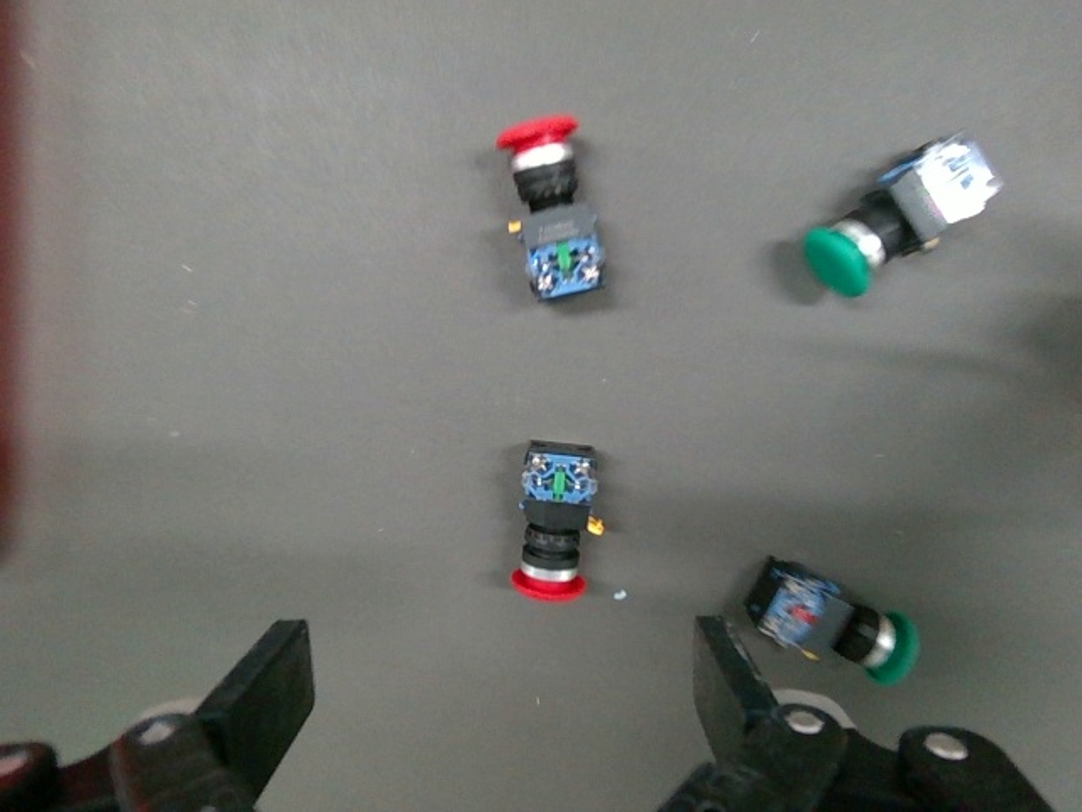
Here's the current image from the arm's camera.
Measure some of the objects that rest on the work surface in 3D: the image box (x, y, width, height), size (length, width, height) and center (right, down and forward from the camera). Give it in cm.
- green push button switch: [805, 227, 67, 71], [3.6, 1.6, 3.1], [13.7, -6.8, 30.9] cm
- green push button switch: [866, 612, 54, 73], [3.6, 1.7, 2.6], [18.6, 12.7, 34.5] cm

